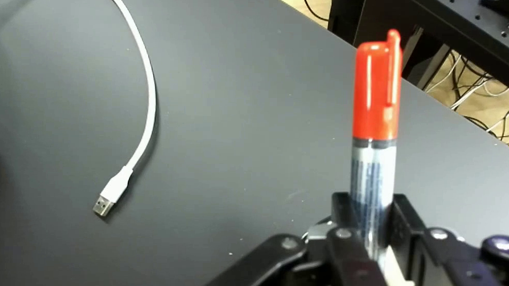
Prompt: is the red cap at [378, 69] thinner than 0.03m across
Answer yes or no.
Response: Yes

